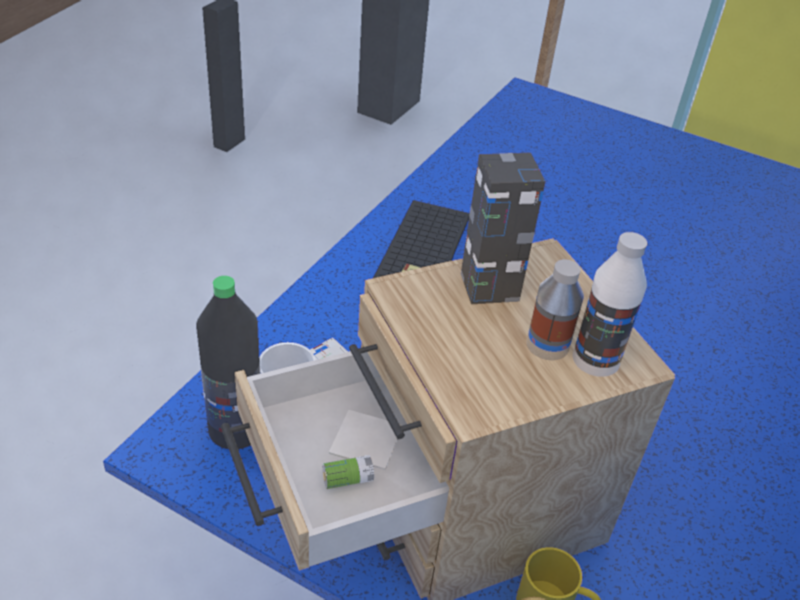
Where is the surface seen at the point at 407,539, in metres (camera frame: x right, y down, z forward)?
(0.010, 0.329, 1.203)

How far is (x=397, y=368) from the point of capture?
1085 mm

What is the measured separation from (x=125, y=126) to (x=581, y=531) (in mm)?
2940

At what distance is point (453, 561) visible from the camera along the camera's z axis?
3.760 feet

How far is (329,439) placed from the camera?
1.179 m

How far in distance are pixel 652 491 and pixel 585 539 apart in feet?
0.589

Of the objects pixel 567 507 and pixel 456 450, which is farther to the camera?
pixel 567 507

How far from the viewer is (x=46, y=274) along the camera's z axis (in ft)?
9.524

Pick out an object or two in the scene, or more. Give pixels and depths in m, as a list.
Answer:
- battery (348, 472): 1.105 m
- box (501, 226): 1.064 m

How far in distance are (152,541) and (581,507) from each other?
1.356m

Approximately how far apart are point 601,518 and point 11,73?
11.665ft

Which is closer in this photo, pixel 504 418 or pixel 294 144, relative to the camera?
pixel 504 418

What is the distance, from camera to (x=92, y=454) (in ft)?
7.789

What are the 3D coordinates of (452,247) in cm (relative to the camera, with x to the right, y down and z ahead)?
(10.7, -10.7, 179.1)

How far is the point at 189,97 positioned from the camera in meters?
3.828

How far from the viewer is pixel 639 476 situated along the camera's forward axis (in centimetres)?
140.4

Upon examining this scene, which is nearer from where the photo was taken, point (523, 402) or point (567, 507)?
point (523, 402)

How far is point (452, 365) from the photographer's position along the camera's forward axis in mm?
1060
